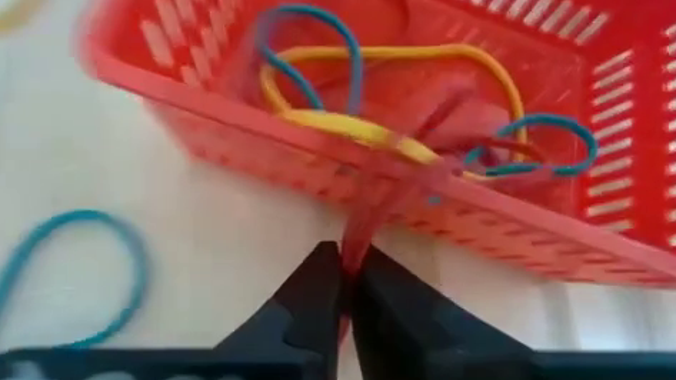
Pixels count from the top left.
the point at (645, 302) distance from lens (cm) = 15.5
the point at (206, 157) distance from lens (cm) = 13.3
the point at (165, 320) distance from lens (cm) = 11.8
the point at (326, 7) distance from lens (cm) = 16.3
the point at (56, 42) distance from lens (cm) = 13.7
the point at (92, 139) distance from lens (cm) = 13.0
